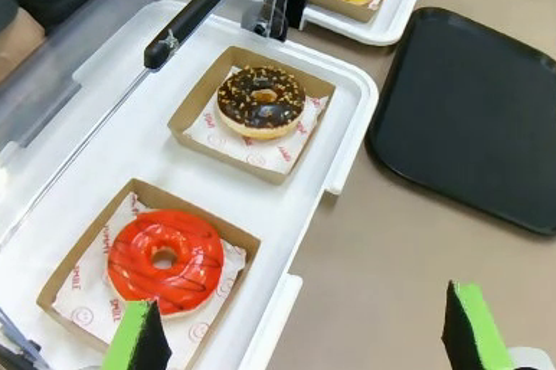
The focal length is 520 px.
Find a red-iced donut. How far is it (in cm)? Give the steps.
Position in the image: (175, 236)
Endpoints: (115, 240), (218, 281)
Span in pixels = √((218 - 115)² + (281 - 240)²) = 111 px
Actual span ≈ 9.1 cm
Depth = focal length × actual span / span in pixels = 520 × 9.1 / 111 = 42.6 cm
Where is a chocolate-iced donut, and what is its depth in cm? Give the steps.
Position in the image: (261, 100)
Endpoints: (218, 102), (304, 102)
Span in pixels = 304 - 218 = 86 px
Actual span ≈ 9.2 cm
Depth = focal length × actual span / span in pixels = 520 × 9.2 / 86 = 55.6 cm
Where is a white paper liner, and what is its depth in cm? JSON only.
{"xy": [88, 301], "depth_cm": 40.1}
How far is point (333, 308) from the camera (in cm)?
43.8
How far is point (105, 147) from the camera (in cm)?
50.6
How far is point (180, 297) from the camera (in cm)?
39.6
